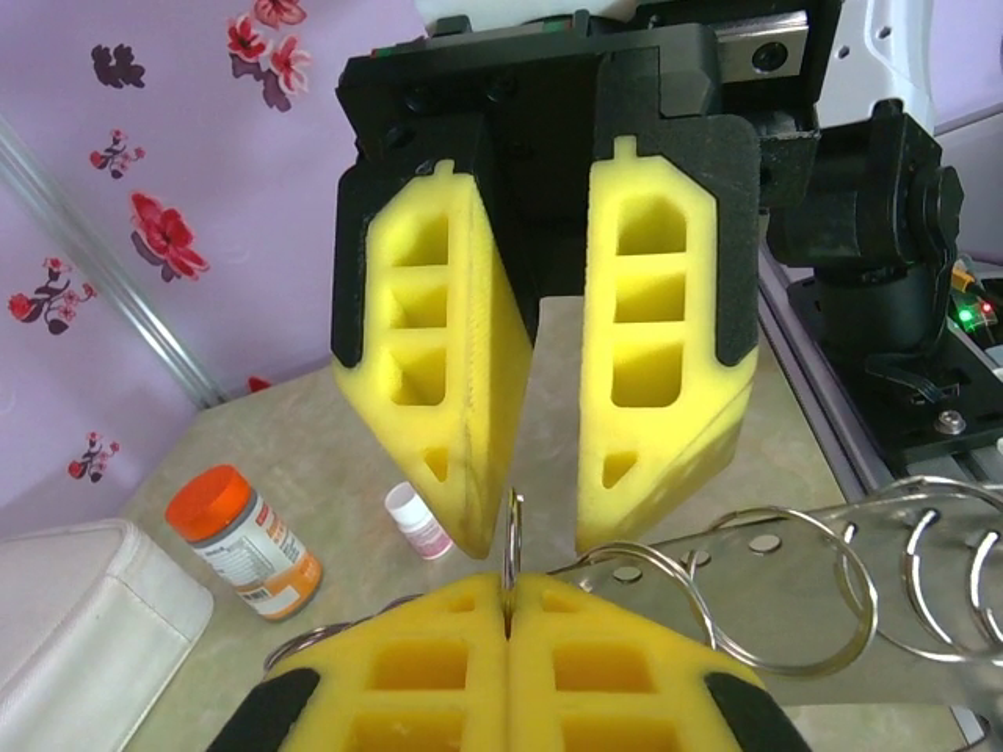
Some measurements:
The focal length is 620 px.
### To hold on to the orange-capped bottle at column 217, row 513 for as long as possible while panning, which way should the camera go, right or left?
Left.

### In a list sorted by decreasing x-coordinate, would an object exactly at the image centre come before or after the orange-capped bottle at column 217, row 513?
Before.

